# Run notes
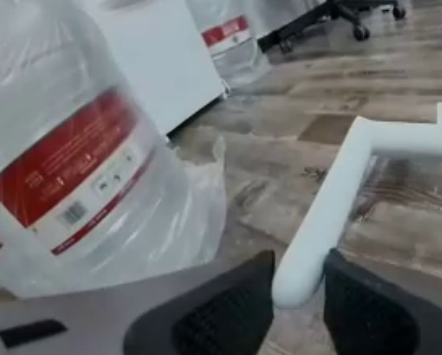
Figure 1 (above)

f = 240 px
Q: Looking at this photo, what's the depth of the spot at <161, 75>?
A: 719 mm.
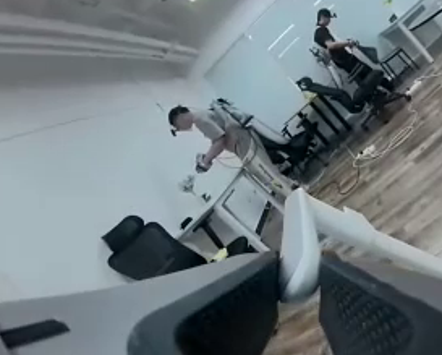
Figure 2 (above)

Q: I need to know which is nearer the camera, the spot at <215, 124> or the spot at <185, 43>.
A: the spot at <215, 124>
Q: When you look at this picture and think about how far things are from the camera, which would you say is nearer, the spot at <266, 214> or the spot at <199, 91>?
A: Looks like the spot at <266, 214>.
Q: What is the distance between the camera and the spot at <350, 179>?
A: Its depth is about 1922 mm.
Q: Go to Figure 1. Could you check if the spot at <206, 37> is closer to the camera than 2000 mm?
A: yes
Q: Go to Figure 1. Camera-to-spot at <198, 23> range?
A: 786 mm or so.
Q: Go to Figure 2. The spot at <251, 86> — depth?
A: The camera is 3965 mm from the spot at <251, 86>.
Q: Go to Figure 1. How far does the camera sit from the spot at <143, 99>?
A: About 710 mm.
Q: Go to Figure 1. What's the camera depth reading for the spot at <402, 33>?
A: Roughly 632 mm.
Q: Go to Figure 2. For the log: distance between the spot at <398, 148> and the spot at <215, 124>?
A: That's roughly 1544 mm.
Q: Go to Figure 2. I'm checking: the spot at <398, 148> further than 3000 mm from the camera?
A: no
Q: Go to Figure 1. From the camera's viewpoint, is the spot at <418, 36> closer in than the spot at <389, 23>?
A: yes
